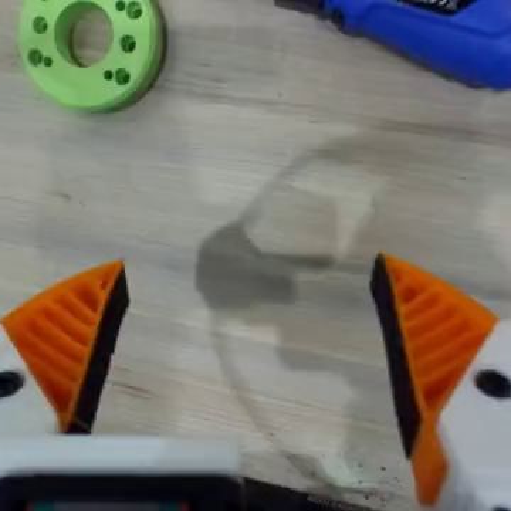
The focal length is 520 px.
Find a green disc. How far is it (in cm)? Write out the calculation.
Position in the image: (100, 87)
Endpoints: (20, 55), (162, 55)
Apparent span = 162 - 20 = 142 px
True span ~ 8.9 cm
Distance from the camera = focal length * true span / apparent span = 520 * 8.9 / 142 = 32.6 cm
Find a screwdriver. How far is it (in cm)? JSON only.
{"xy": [480, 40], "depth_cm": 26.2}
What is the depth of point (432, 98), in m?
0.304
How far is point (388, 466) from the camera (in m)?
0.341
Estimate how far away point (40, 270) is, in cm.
36.4
